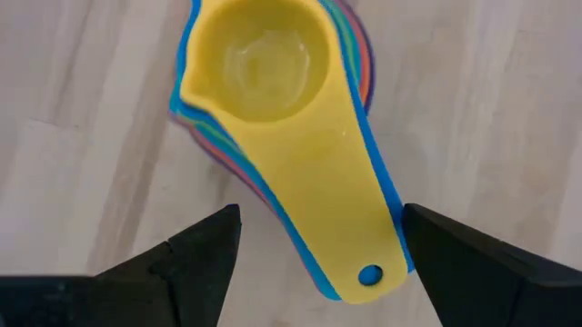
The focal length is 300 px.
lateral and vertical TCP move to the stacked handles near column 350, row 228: 10 mm to the right, 0 mm down
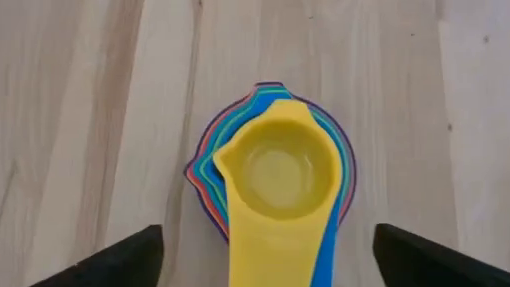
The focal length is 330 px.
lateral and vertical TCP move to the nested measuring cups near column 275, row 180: 8 mm to the right, 2 mm up
